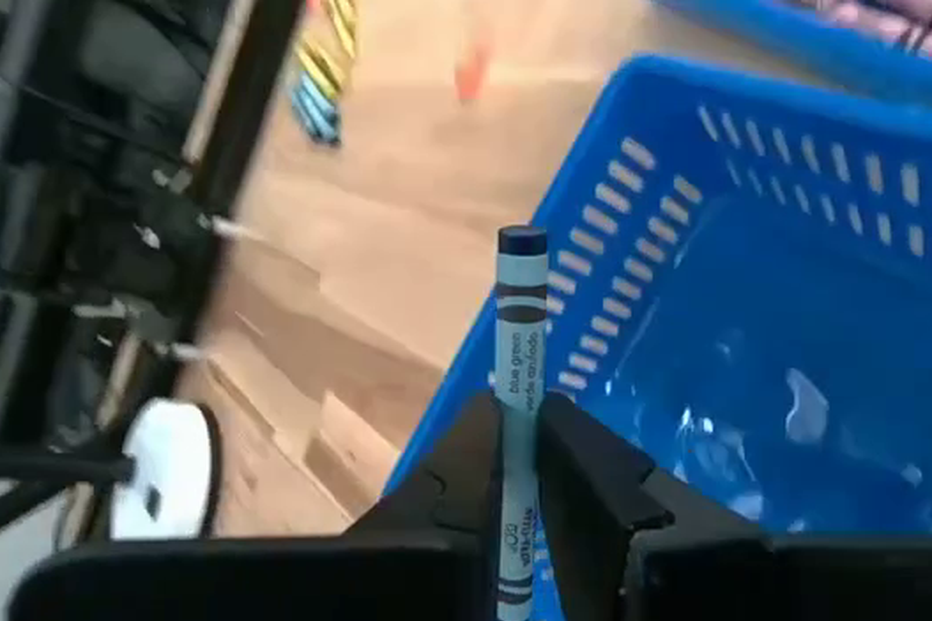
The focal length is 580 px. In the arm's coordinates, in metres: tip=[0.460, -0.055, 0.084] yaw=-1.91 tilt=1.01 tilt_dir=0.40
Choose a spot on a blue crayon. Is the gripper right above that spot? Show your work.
Blue crayon: at (522, 241)
Spot straight below the gripper: (724, 445)
Offset right in the image ≈ 0.017 m (measured parallel to the ground, though from here the point appears left of the landing spot)
Offset up in the image ≈ 0.023 m
Image right, in the arm's axes = (cos(yaw), sin(yaw)) = (cos(-1.91), sin(-1.91)) = (-0.333, -0.943)
Image up, in the arm's axes = (-sin(yaw), cos(yaw)) = (0.943, -0.333)
Move = offset right × image right + offset up × image up = 0.017 × (-0.333, -0.943) + 0.023 × (0.943, -0.333) = (0.016, -0.024) m
Target = tip + move = (0.460, -0.055) + (0.016, -0.024) = (0.476, -0.079) m
Length of the move = √(0.016² + (-0.024)²) = 0.029 m
Lined up (within 0.02 m)? 0.029 ≥ 0.02, so no
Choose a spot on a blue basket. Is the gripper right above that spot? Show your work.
Blue basket: at (786, 222)
Spot straight below the gripper: (724, 445)
Offset right in the image ≈ 0.027 m
Offset up in the image ≈ 0.061 m
Image right, in the arm's axes = (cos(yaw), sin(yaw)) = (cos(-1.91), sin(-1.91)) = (-0.333, -0.943)
Image up, in the arm's axes = (-sin(yaw), cos(yaw)) = (0.943, -0.333)
Move = offset right × image right + offset up × image up = 0.027 × (-0.333, -0.943) + 0.061 × (0.943, -0.333) = (0.049, -0.046) m
Target = tip + move = (0.460, -0.055) + (0.049, -0.046) = (0.509, -0.101) m
Length of the move = √(0.049² + (-0.046)²) = 0.067 m
Lined up (within 0.02 m)? 0.067 ≥ 0.02, so no
